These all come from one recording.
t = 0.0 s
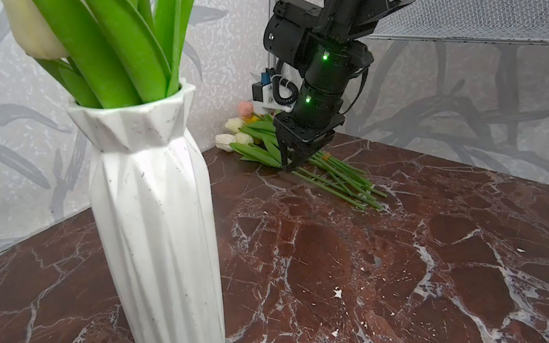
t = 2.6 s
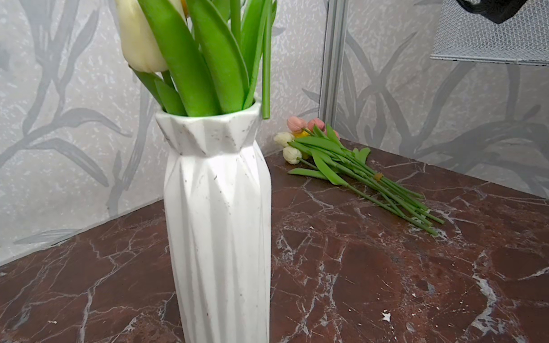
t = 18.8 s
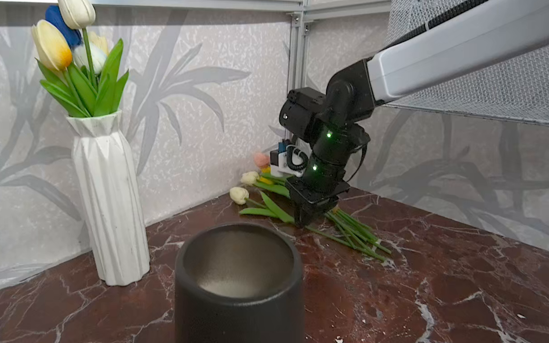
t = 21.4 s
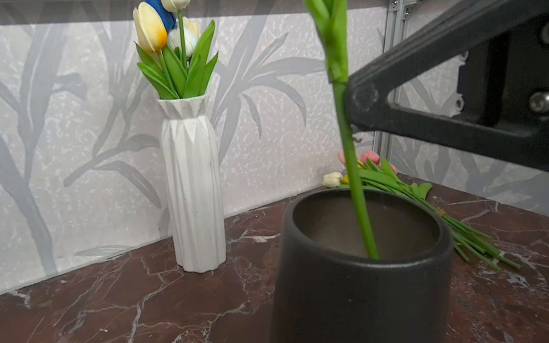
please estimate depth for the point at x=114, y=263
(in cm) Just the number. 46
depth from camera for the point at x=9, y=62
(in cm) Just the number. 37
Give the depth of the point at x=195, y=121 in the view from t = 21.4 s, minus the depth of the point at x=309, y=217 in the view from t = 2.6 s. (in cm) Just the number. -13
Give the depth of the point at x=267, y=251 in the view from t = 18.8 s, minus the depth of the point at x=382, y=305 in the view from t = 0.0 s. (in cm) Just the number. -16
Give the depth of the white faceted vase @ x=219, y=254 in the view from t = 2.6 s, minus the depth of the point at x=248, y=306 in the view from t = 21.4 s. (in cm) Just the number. -20
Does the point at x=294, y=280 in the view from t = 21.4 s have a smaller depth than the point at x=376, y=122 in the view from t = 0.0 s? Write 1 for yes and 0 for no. 1
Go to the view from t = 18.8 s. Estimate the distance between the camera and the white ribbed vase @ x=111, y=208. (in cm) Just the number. 38
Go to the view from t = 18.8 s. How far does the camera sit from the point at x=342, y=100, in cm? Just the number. 44
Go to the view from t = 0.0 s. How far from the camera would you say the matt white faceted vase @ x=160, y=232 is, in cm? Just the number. 16
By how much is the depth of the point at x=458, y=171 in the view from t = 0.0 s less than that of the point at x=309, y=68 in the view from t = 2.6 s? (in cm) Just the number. 21
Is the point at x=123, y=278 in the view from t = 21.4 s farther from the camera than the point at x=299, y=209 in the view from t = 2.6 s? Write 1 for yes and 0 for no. 0
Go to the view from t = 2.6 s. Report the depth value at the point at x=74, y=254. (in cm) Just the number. 40
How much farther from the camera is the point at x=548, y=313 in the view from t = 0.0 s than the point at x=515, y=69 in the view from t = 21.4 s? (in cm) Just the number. 22
